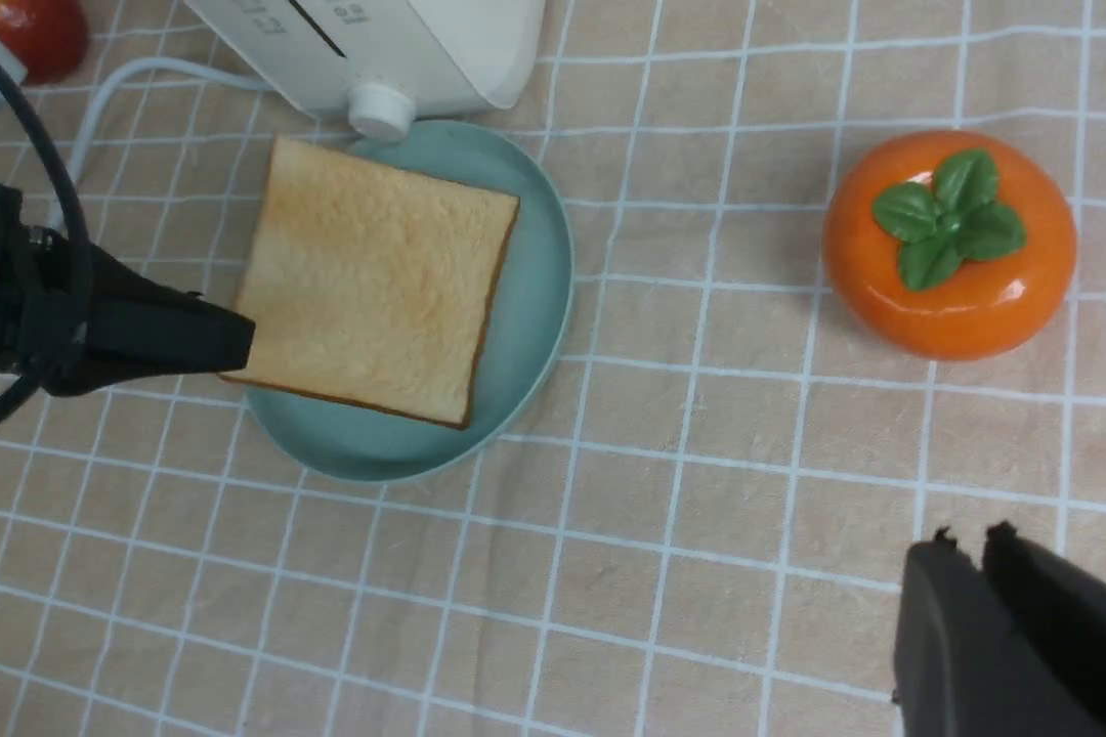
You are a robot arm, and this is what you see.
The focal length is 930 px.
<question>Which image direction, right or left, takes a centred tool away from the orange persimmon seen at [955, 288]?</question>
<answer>Left</answer>
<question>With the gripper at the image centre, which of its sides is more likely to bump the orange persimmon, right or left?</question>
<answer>Right</answer>
